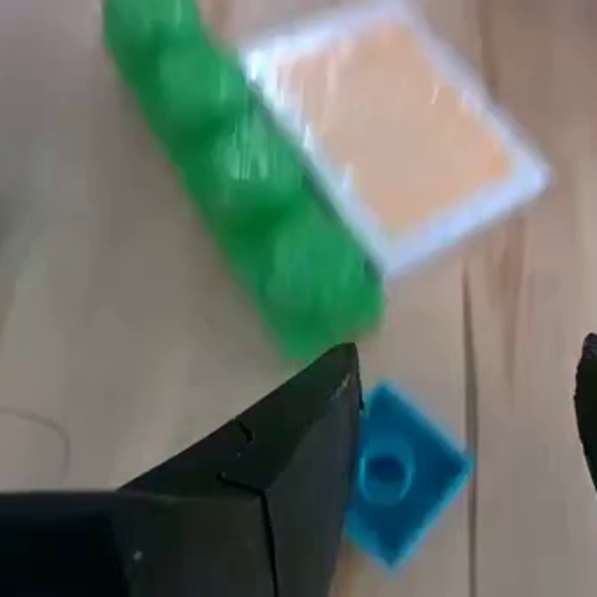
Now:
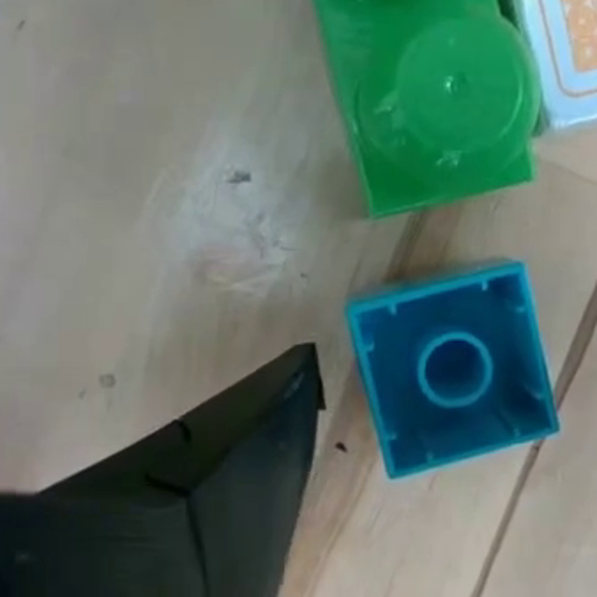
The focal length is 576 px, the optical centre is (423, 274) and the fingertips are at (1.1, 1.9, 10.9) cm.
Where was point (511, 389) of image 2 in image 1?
[434, 460]
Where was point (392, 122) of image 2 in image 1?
[285, 283]
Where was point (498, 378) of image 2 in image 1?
[420, 461]
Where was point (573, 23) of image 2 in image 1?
[376, 212]
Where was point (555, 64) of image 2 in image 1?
[373, 236]
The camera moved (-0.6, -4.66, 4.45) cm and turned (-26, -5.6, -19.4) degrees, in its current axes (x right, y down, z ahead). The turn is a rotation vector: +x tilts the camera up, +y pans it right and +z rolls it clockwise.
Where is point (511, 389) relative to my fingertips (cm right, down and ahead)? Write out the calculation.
In image 1: (434, 460)
Lens distortion: small
Without the rotation = (434, 460) rotated by (26, 5.6, 19.4) degrees = (472, 200)
Shift in y = 200 - 389 = -189 px
Pixels from centre = 200 - 274 = -74 px
Depth = (focal length * move down - pixels from centre * move ahead) / shift = (576 * (-4.66) - (-74) * 4.45) / (-189) = (-2684.16 - (-329.3)) / (-189) = -2354.86 / (-189) = 12.5 cm
Right of the camera = (x - centre x) * depth / focal length = (511 - 423) * 12.5 / 576 = 1.9 cm
Down from the camera = (y - centre y) * depth / focal length = (389 - 274) * 12.5 / 576 = 2.5 cm
Offset = (right, down, depth) - fingertips = (1.9, 2.5, 12.5) - (1.1, 1.9, 10.9) = (0.8, 0.6, 1.6) cm
Between the fingers? maybe
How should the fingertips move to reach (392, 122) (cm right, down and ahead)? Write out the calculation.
In image 1: (285, 283)
Lens distortion: small
Without the rotation = (285, 283) rotated by (26, 5.6, 19.4) degrees = (383, -32)
Shift in y = -32 - 122 = -154 px
Pixels from centre = -32 - 274 = -306 px
Depth = (focal length * move down - pixels from centre * move ahead) / shift = (576 * (-4.66) - (-306) * 4.45) / (-154) = (-2684.16 - (-1361.7)) / (-154) = -1322.46 / (-154) = 8.6 cm
Right of the camera = (x - centre x) * depth / focal length = (392 - 423) * 8.6 / 576 = -0.5 cm
Down from the camera = (y - centre y) * depth / focal length = (122 - 274) * 8.6 / 576 = -2.3 cm
Offset = (right, down, depth) - fingertips = (-0.5, -2.3, 8.6) - (1.1, 1.9, 10.9) = (-1.6, -4.2, -2.3) cm
Between the fingers? no
